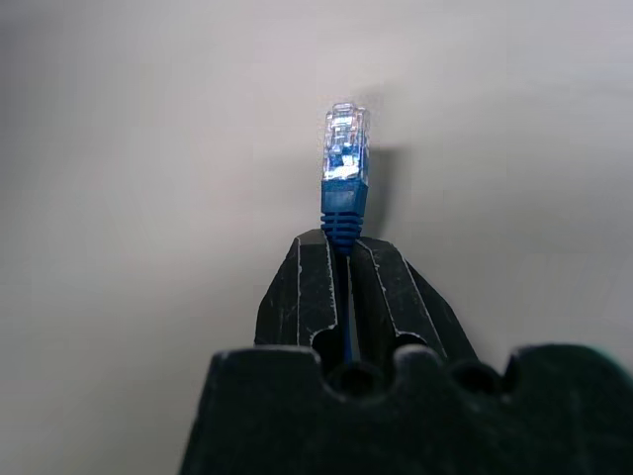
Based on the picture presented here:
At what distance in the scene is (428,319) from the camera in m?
0.07

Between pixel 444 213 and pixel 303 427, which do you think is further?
pixel 444 213

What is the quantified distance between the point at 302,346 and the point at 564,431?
0.118 feet

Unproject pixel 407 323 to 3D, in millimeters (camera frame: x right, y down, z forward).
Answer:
(16, 14, 64)

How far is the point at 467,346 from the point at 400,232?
4.8cm

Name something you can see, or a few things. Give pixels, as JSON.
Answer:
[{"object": "blue cable", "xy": [342, 193]}]

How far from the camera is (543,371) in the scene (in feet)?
0.18

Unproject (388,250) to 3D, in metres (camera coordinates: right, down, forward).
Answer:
(0.018, 0.003, 0.091)

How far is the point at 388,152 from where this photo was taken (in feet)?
0.39

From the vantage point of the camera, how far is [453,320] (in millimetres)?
69

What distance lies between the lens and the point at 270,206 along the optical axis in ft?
0.40

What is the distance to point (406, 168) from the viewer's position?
0.12 m

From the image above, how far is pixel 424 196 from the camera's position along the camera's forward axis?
0.368 feet

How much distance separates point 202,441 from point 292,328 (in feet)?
0.07

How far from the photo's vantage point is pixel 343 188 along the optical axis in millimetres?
105

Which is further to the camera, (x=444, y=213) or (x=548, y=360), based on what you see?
(x=444, y=213)

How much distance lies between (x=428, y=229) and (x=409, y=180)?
0.02 metres
